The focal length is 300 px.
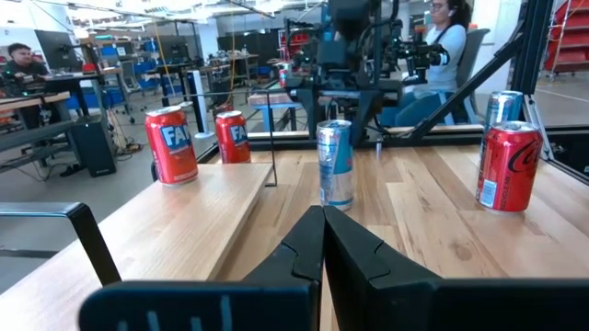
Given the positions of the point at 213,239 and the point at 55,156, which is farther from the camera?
the point at 55,156

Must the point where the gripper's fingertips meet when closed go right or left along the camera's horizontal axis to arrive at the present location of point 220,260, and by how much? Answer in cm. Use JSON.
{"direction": "left", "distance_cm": 9.0}

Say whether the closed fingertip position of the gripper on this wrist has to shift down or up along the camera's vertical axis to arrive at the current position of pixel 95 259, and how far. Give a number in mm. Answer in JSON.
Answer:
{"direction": "down", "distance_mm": 27}

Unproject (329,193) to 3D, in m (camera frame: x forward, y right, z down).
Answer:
(0.458, 0.050, 0.039)

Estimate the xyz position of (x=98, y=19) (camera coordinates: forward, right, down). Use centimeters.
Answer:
(370.2, -248.1, -186.6)

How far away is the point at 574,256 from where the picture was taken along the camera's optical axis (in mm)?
334

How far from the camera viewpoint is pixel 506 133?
385 millimetres

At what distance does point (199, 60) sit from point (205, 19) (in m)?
0.536

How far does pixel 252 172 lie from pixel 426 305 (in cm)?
50.3

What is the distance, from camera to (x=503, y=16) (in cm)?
301.1

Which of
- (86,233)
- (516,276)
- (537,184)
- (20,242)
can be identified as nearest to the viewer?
(86,233)

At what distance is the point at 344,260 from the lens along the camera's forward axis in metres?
0.075

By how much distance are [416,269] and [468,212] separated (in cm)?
44.2

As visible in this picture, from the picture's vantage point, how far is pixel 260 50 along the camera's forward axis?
3936mm

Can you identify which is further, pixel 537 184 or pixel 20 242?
pixel 20 242

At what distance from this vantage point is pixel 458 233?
39.1 centimetres

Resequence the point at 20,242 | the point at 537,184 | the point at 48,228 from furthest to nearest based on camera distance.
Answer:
the point at 48,228
the point at 20,242
the point at 537,184

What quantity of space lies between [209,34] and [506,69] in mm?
3954

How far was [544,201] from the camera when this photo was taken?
0.447 metres

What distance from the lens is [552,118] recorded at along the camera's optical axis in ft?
10.357

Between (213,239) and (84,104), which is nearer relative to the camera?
(213,239)

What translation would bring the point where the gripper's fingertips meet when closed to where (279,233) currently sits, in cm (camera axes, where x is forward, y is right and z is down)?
(31.5, -3.5, 7.4)

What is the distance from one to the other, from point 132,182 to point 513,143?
3.085 meters

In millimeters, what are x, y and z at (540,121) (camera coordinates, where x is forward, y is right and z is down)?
(628, 519, -99)

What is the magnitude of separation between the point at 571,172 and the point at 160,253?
68.0 centimetres

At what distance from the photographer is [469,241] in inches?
14.75

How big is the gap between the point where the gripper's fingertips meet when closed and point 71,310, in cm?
27.5
